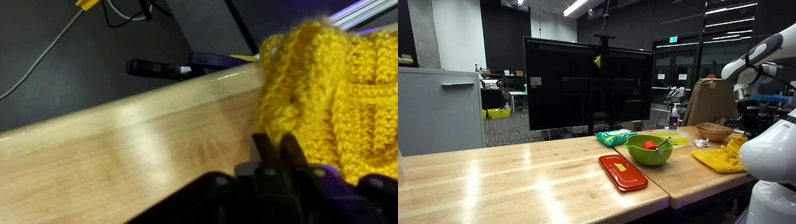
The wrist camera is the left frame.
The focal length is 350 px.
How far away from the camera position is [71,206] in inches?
10.39

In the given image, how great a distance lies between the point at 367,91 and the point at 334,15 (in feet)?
0.78

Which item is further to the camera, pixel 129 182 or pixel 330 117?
pixel 129 182

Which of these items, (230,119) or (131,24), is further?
(131,24)

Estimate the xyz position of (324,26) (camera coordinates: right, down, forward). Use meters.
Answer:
(0.074, -0.051, 0.204)

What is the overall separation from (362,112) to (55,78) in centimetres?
109.5

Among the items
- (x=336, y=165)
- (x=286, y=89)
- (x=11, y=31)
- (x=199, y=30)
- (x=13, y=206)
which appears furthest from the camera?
(x=11, y=31)

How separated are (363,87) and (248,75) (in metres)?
0.08

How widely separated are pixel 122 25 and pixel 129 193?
0.97 meters

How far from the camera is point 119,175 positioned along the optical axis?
266mm

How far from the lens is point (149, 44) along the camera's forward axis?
1.16 meters

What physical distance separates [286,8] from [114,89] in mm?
813

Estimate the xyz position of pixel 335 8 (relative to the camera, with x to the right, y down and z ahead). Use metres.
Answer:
(0.179, -0.136, 0.451)

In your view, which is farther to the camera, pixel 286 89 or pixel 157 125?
pixel 157 125

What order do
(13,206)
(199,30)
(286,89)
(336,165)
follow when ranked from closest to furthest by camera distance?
(286,89) → (336,165) → (13,206) → (199,30)

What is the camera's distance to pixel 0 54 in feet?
3.75

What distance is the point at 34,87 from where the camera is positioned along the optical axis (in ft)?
3.77

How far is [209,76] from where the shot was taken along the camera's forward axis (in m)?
0.27

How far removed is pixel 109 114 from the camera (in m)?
0.27

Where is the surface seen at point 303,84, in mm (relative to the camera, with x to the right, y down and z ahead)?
(59, -15, 191)

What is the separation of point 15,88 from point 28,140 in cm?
100.1

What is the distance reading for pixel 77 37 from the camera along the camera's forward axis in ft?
3.78

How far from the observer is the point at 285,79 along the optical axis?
201mm
